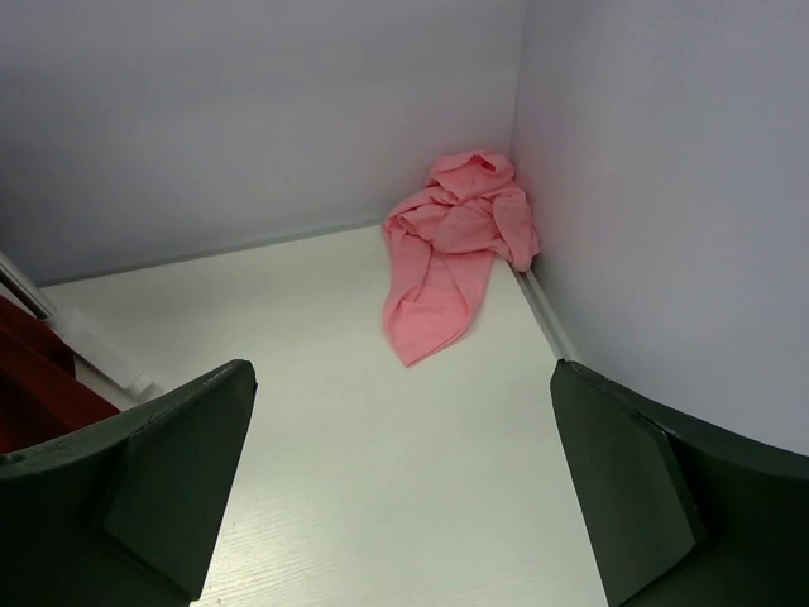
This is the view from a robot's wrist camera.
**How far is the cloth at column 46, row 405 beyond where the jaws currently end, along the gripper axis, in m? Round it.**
Looks like 0.12 m.

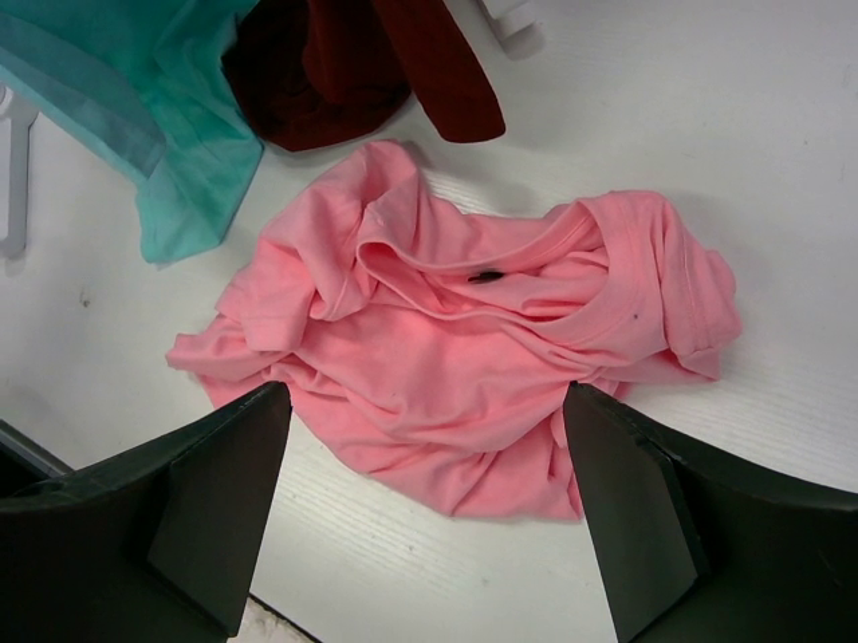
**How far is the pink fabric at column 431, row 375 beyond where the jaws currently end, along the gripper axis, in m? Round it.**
Looks like 0.12 m.

